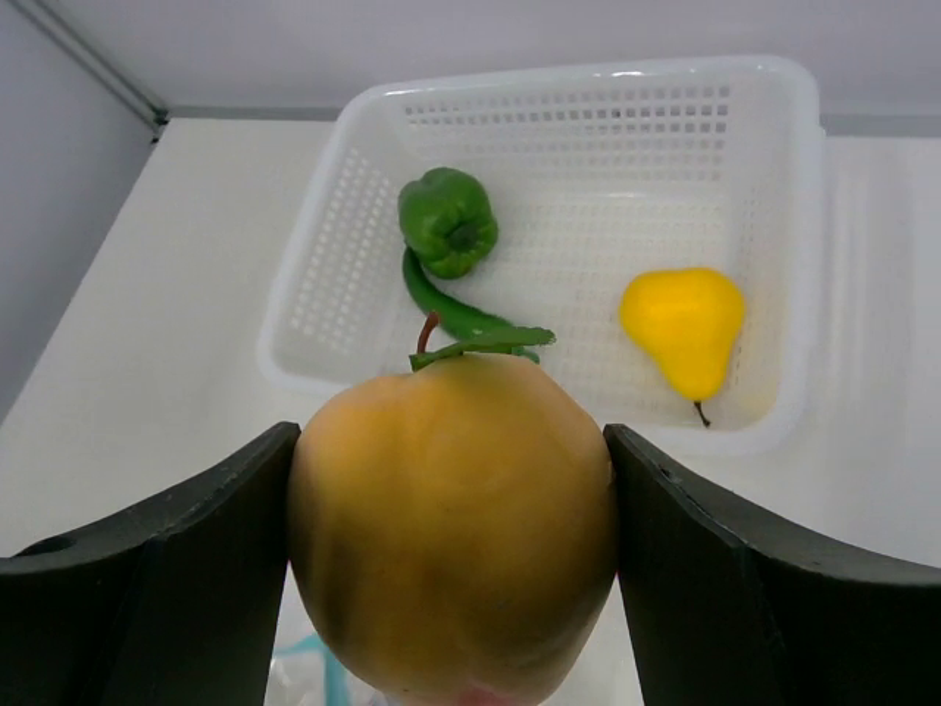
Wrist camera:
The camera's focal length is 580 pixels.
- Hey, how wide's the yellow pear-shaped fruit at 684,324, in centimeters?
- Roughly 6.8 cm
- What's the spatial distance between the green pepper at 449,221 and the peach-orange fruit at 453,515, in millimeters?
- Roughly 362 mm
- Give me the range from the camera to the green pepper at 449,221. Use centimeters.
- Roughly 44.0 cm
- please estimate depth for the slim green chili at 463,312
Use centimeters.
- Roughly 44.9 cm
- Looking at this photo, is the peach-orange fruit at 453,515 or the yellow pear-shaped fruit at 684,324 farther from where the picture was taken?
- The yellow pear-shaped fruit
